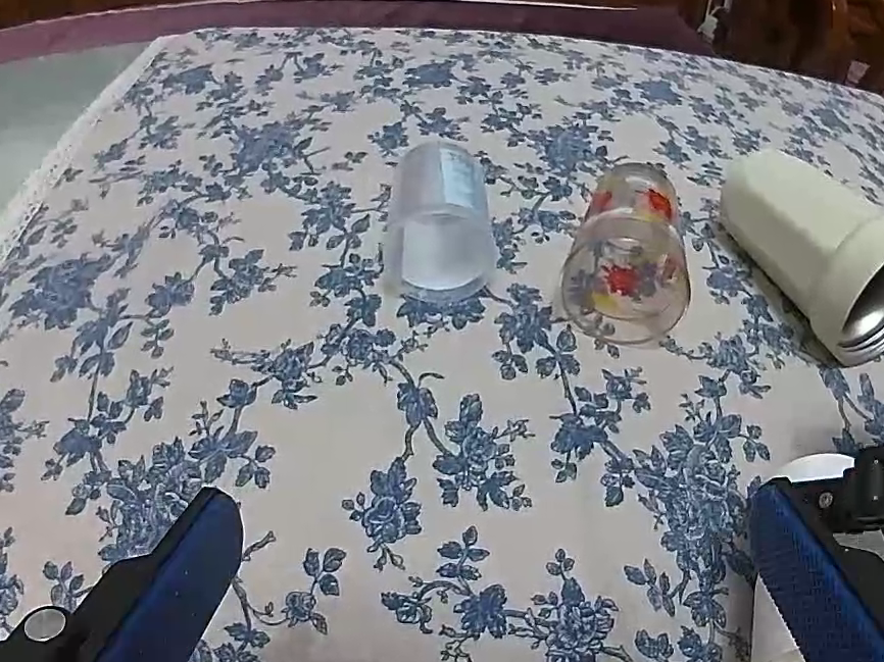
<question>Which half of the photo, right or left, would you crop off to get rid of the cream steel tumbler? Format: JSON</question>
<answer>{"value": "right"}</answer>
<question>If one person said the cream steel tumbler is left of the frosted plastic cup and another said the frosted plastic cup is left of the cream steel tumbler, which claim would be right, the first claim or the second claim? Format: JSON</question>
<answer>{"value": "the second claim"}</answer>
